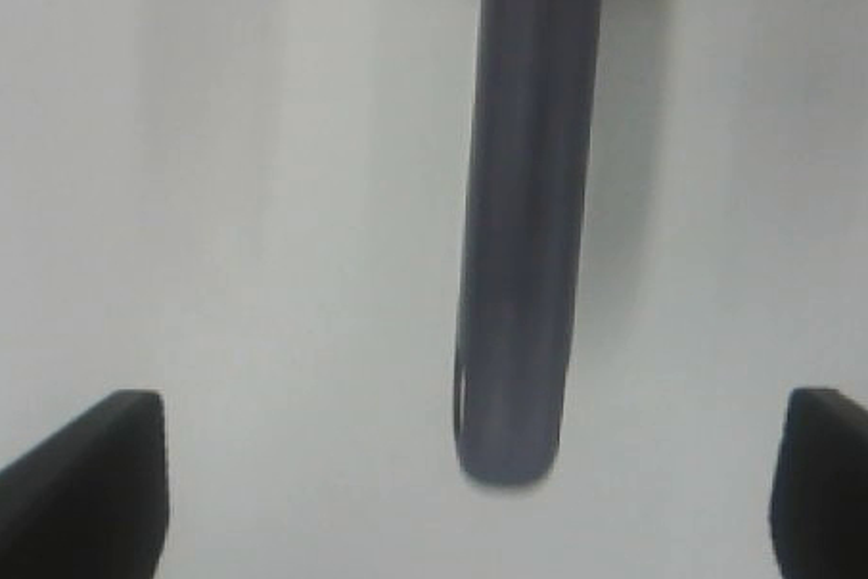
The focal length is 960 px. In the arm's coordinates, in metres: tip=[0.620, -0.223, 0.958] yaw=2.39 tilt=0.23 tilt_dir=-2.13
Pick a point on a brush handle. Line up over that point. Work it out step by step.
Brush handle: at (529, 165)
Going straight down, the gripper lands at: (481, 288)
Offset right in the image: about 0.010 m
Offset up in the image: about 0.027 m
Image right, in the arm's axes = (cos(yaw), sin(yaw)) = (cos(2.39), sin(2.39)) = (-0.731, 0.683)
Image up, in the arm's axes = (-sin(yaw), cos(yaw)) = (-0.683, -0.731)
Move = offset right * image right + offset up * image up = 0.010 * (-0.731, 0.683) + 0.027 * (-0.683, -0.731) = (-0.026, -0.013) m
New position = tip + move = (0.620, -0.223) + (-0.026, -0.013) = (0.594, -0.236) m
Length of the move = sqrt((-0.026)^2 + (-0.013)^2) = 0.029 m
Lined up already (within 0.02 m)? 0.029 >= 0.02, so no
